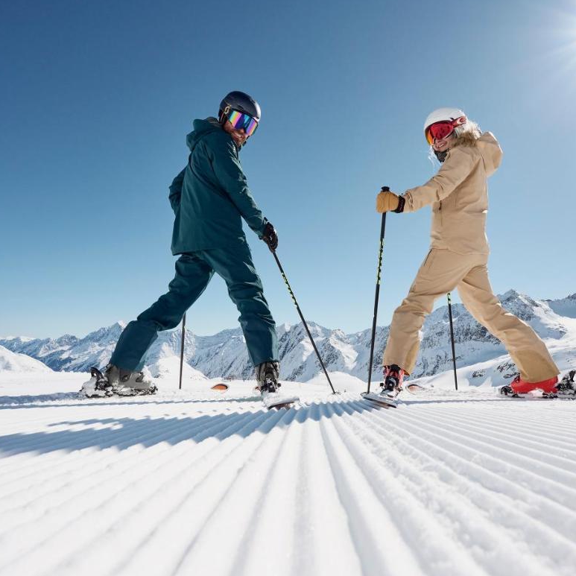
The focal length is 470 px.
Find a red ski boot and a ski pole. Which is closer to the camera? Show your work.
Red ski boot: at (546, 387), depth ≈ 256.3 cm
Ski pole: at (376, 300), depth ≈ 285.6 cm
Comparison: 256.3 < 285.6
Closer to the camera: red ski boot
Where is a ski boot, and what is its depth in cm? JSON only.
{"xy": [118, 382], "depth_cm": 255.0}
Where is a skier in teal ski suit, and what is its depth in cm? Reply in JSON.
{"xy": [209, 246], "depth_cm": 245.2}
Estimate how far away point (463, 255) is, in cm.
249.5
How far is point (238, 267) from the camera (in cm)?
243.3
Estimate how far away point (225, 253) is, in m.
2.45
